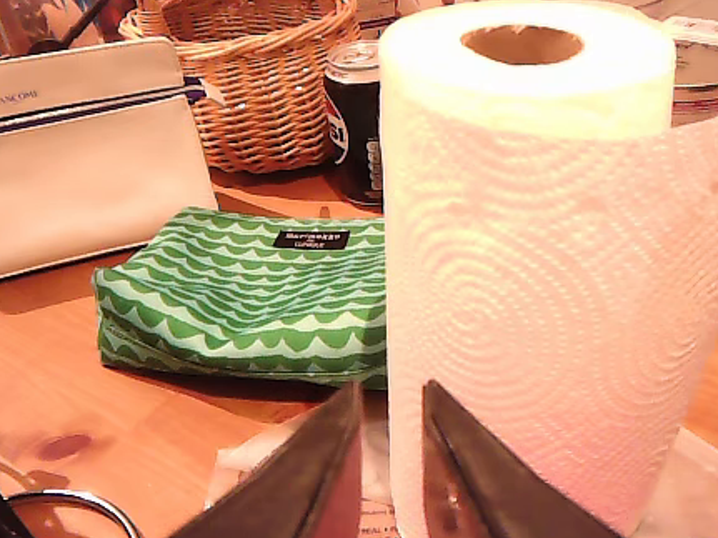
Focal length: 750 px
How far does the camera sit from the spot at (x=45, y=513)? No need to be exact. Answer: Close to 38 centimeters.
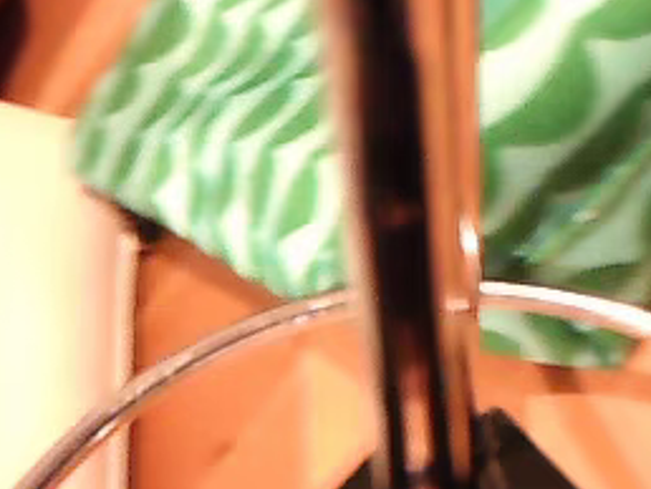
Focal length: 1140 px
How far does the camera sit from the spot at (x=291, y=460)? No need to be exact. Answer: Close to 24 centimeters.
